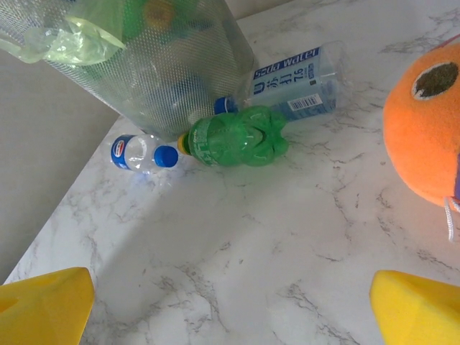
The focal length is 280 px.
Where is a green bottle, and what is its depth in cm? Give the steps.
Pixel: (238, 136)
Endpoints: (232, 113), (239, 165)
Size in the image = √((239 − 232)² + (165 − 113)²) = 52 px
True size ≈ 5.5 cm
Distance from the camera = focal length × true size / size in the image = 280 × 5.5 / 52 = 29.6 cm
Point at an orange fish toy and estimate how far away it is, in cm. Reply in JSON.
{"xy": [424, 121], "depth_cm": 14.9}
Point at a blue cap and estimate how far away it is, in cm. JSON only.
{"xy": [166, 157], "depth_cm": 38.3}
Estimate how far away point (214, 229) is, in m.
0.309
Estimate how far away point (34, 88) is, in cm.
59.2
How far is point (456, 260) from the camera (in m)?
0.179
